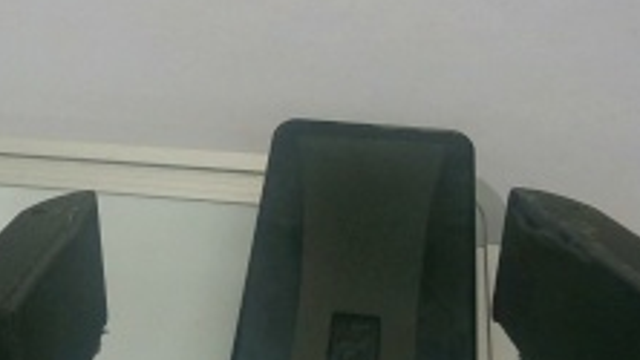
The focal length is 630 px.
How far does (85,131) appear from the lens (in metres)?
0.206

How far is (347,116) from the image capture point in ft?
0.700

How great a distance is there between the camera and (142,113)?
0.211m

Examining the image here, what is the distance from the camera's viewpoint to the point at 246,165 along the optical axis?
0.189m

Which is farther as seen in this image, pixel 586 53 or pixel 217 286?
pixel 586 53

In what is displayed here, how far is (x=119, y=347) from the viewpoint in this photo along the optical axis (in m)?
0.156

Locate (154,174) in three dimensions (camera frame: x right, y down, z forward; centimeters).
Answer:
(-5.1, -0.2, 18.7)

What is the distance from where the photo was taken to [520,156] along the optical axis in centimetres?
20.5

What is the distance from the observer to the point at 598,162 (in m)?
0.205

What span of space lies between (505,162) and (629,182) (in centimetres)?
3.7

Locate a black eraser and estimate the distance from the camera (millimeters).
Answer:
(358, 355), 125 millimeters

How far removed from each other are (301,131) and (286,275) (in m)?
0.041

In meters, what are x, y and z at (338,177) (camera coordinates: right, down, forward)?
(0.004, 0.000, 0.151)

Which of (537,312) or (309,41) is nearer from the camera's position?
(537,312)

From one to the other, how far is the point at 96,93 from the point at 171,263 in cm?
7.9

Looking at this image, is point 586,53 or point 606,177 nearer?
point 606,177

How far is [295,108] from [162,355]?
9.7cm

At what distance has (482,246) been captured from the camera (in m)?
0.173
